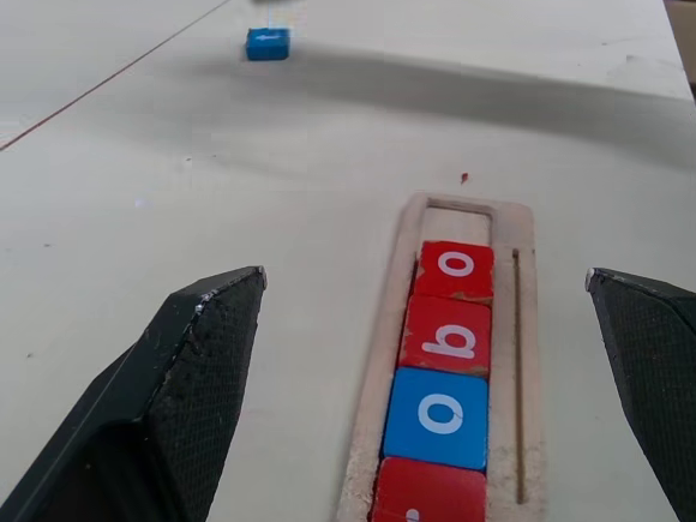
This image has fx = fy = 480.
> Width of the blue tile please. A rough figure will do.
around 3 cm
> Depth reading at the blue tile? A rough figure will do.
around 34 cm
